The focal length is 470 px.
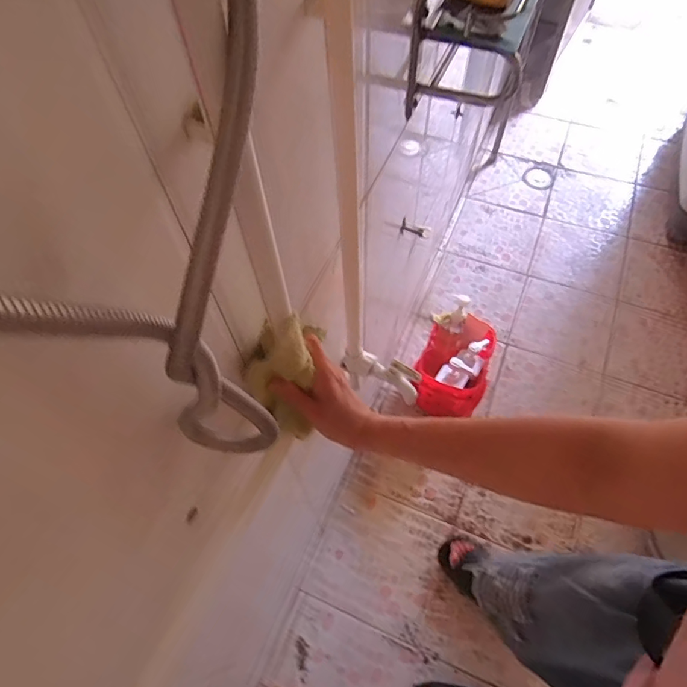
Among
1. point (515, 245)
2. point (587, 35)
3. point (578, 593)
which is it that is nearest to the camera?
point (578, 593)

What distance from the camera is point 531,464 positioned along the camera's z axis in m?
0.37

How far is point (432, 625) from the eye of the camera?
1.13 metres

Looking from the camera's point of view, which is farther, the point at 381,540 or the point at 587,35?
the point at 587,35

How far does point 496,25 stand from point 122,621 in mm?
1104

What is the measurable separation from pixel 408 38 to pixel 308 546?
1.09 metres

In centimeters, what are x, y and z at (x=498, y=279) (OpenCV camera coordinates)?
(52.1, -21.4, 160.0)

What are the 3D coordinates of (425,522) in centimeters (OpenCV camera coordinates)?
(21.3, 46.8, 123.9)

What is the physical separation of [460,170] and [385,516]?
1.35m

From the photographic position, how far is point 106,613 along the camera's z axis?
0.88 metres

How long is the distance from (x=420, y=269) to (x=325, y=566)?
944 millimetres

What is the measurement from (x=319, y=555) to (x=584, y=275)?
1211mm

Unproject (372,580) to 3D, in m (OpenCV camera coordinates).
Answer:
(0.073, 0.591, 1.183)

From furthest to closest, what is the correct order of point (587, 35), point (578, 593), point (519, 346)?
point (587, 35)
point (519, 346)
point (578, 593)

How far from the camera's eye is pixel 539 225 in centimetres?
168.7

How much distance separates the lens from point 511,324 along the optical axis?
4.960ft

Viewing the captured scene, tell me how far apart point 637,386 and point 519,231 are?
0.64 meters

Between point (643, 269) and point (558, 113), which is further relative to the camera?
point (558, 113)

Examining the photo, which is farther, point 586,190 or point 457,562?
point 586,190

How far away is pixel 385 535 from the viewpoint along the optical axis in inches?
48.45

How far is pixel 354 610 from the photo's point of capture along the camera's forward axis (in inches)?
45.29

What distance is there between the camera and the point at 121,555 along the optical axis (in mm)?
937

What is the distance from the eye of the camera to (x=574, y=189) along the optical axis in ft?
5.85
